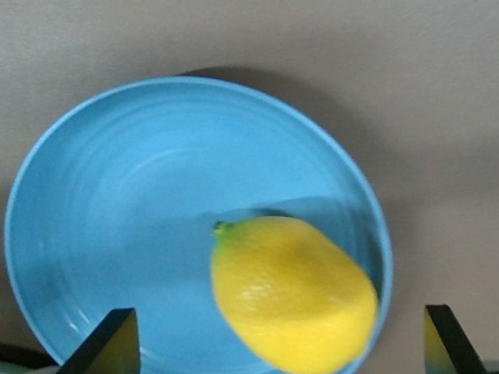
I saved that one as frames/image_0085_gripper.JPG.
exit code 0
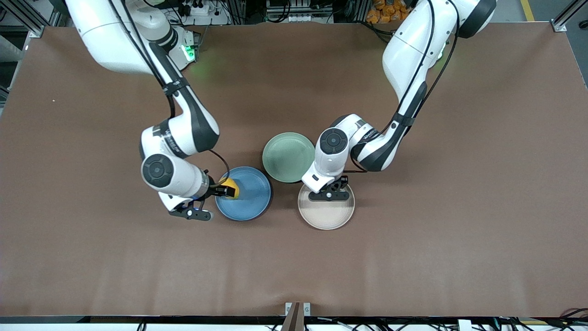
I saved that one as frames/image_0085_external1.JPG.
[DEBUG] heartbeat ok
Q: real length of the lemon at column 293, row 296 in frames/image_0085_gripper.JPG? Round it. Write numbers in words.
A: nine centimetres
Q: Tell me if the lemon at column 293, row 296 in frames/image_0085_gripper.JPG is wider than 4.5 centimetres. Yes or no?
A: yes
